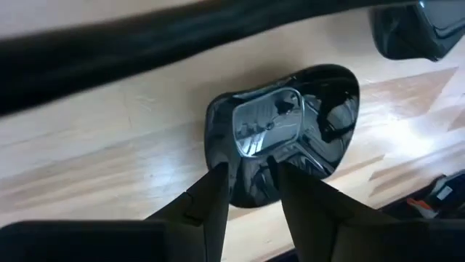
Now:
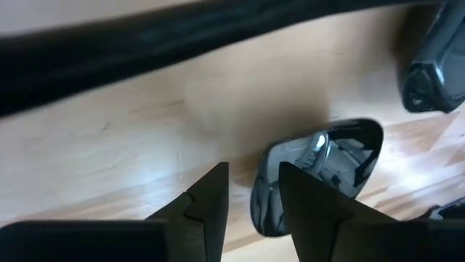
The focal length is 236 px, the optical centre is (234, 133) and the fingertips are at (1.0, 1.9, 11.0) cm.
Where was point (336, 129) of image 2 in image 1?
[304, 84]
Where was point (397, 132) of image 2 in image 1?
[385, 91]
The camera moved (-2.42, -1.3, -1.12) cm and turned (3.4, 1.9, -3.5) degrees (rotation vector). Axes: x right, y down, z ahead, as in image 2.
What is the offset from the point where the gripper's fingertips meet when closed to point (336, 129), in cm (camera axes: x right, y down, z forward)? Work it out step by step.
Same point in image 1: (304, 84)
Lens distortion: small
Without the rotation = (304, 84) rotated by (-3.4, -1.9, 3.5) degrees = (297, 103)
Parallax in x = 297 - 336 = -39 px
Pixels from centre = 297 - 234 = 63 px
Depth = (focal length × move right - pixels from centre × move ahead) / parallax = (236 × (-2.42) - 63 × (-1.12)) / (-39) = (-571.12 - (-70.56)) / (-39) = -500.56 / (-39) = 12.8 cm
Right of the camera = (x - centre x) × depth / focal length = (336 - 234) × 12.8 / 236 = 5.5 cm
Down from the camera = (y - centre y) × depth / focal length = (129 - 133) × 12.8 / 236 = -0.2 cm
Offset = (right, down, depth) - fingertips = (5.5, -0.2, 12.8) - (1.0, 1.9, 11.0) = (4.5, -2.1, 1.8) cm
If I closed now, would that point be between the fingertips? no
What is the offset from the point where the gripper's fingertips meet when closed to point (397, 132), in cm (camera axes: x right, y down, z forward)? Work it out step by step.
Same point in image 1: (385, 91)
Lens distortion: small
Without the rotation = (385, 91) rotated by (-3.4, -1.9, 3.5) degrees = (375, 115)
Parallax in x = 375 - 397 = -22 px
Pixels from centre = 375 - 234 = 141 px
Depth = (focal length × move right - pixels from centre × move ahead) / parallax = (236 × (-2.42) - 141 × (-1.12)) / (-22) = (-571.12 - (-157.92)) / (-22) = -413.2 / (-22) = 18.8 cm
Right of the camera = (x - centre x) × depth / focal length = (397 - 234) × 18.8 / 236 = 13.0 cm
Down from the camera = (y - centre y) × depth / focal length = (132 - 133) × 18.8 / 236 = -0.1 cm
Offset = (right, down, depth) - fingertips = (13.0, -0.1, 18.8) - (1.0, 1.9, 11.0) = (12.0, -2.0, 7.8) cm
If I closed now, would that point be between the fingertips? no
